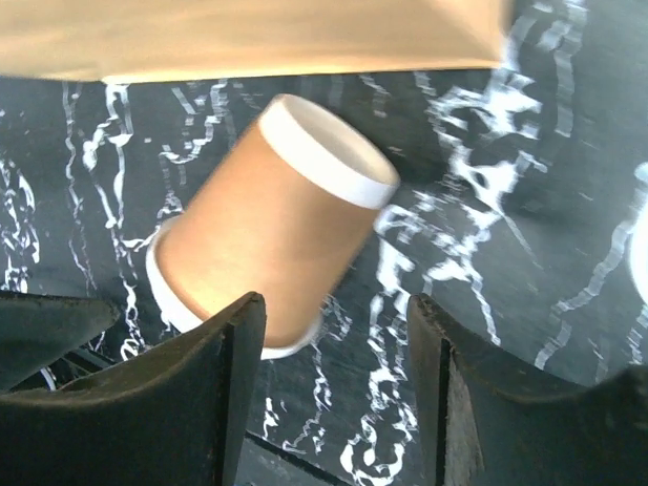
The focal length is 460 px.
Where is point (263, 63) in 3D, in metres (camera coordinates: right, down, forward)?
(-0.030, -0.090, 0.231)

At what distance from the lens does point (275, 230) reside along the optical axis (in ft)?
0.595

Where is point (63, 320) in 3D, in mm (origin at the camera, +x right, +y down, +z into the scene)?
(-144, 43, 262)

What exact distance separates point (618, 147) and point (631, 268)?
0.053m

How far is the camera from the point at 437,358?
0.333ft

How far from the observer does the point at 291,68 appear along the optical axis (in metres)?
0.226

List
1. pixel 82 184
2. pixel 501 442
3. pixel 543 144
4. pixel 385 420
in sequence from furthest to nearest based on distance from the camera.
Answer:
pixel 82 184
pixel 385 420
pixel 543 144
pixel 501 442

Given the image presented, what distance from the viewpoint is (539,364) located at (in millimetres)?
223

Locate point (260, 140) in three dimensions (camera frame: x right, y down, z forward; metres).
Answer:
(-0.025, -0.042, 0.190)

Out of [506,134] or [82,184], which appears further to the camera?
[82,184]

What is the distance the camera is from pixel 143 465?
0.069m

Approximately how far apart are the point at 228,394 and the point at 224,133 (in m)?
0.180

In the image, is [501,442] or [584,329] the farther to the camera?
[584,329]

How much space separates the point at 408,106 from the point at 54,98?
0.799 ft

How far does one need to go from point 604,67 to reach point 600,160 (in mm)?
36

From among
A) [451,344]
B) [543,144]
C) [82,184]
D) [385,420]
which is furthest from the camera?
[82,184]

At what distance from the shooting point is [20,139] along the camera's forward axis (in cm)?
34.6

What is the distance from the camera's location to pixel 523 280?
0.211 meters

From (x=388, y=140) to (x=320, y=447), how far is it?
22.6 centimetres

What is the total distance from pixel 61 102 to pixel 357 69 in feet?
0.701

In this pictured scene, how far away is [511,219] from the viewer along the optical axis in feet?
0.667

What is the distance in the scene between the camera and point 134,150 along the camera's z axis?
0.297 metres

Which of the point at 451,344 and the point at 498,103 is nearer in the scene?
the point at 451,344
